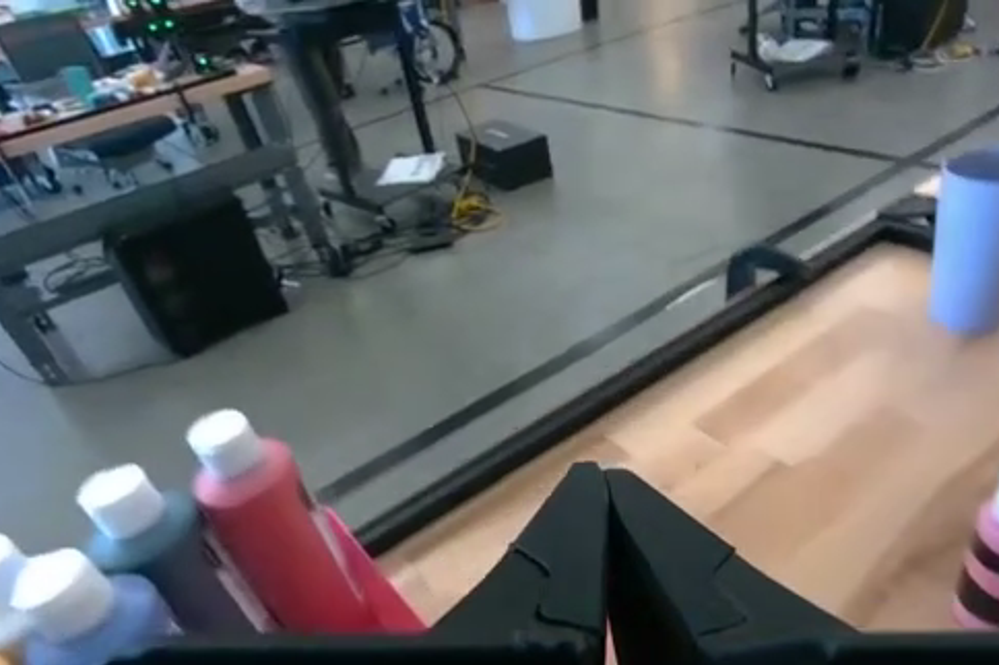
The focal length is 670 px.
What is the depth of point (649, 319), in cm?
220.1
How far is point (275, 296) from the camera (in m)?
2.620
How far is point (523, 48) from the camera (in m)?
5.412
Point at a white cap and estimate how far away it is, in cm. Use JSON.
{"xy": [65, 597], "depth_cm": 25.3}
